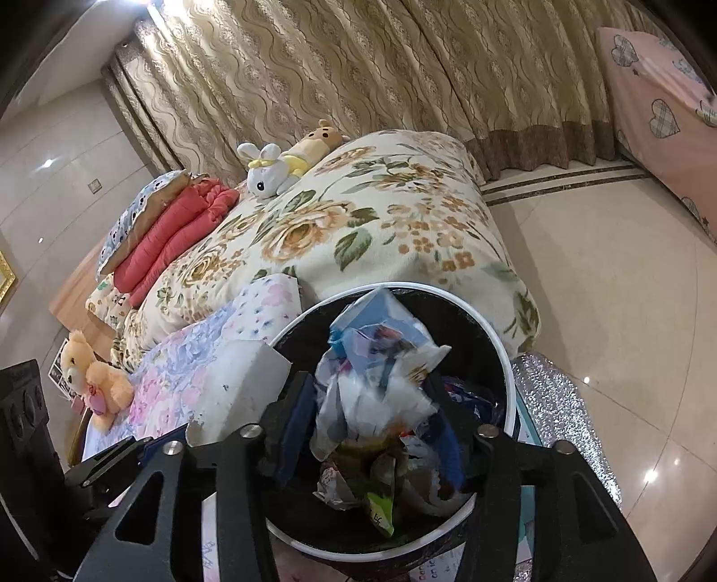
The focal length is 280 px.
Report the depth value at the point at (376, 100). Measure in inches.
42.8 inches
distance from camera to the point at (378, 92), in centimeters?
103.8 centimeters
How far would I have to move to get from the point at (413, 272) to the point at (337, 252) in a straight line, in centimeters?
11.2 centimeters
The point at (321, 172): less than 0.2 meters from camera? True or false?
False
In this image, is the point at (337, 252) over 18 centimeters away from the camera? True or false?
True
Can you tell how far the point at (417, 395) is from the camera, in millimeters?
100 millimeters
